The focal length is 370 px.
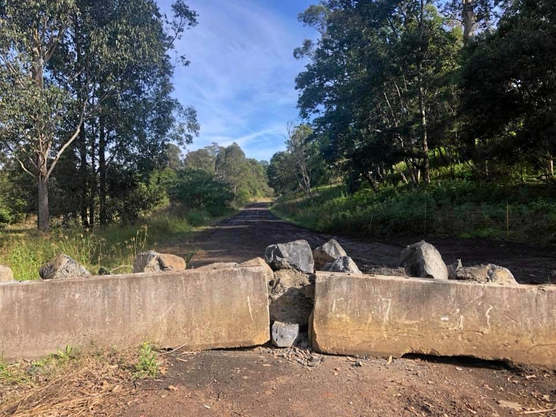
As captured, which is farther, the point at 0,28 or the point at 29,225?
the point at 29,225

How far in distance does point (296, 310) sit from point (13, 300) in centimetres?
266

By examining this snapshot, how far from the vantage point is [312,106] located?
29.8m

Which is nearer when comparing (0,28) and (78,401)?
(78,401)

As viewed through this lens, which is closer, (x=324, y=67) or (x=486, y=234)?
(x=486, y=234)

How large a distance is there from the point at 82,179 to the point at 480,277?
65.0ft

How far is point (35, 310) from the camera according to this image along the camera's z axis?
338 centimetres

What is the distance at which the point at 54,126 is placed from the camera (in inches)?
514

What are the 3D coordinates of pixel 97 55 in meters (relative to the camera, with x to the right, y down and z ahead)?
(-6.61, -5.58, 13.52)

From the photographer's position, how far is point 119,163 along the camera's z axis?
63.8 feet

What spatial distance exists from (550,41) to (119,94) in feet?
50.8

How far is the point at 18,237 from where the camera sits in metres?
11.3

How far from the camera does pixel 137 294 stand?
3.47m

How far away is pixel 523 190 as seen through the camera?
45.9ft

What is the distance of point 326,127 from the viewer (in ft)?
86.0

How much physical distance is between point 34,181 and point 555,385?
22.2m

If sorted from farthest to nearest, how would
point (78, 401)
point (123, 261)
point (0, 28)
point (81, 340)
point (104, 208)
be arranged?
point (104, 208) > point (0, 28) > point (123, 261) > point (81, 340) > point (78, 401)

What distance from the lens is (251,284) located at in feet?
11.8

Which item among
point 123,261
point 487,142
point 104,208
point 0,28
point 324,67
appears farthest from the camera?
point 324,67

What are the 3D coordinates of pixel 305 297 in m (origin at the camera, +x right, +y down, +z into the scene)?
(0.29, 0.94, 3.89)

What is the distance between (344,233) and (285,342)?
520 inches

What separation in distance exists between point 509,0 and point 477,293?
48.1 ft

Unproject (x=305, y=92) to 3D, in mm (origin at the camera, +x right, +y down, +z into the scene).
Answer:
(2183, -9169, 29375)
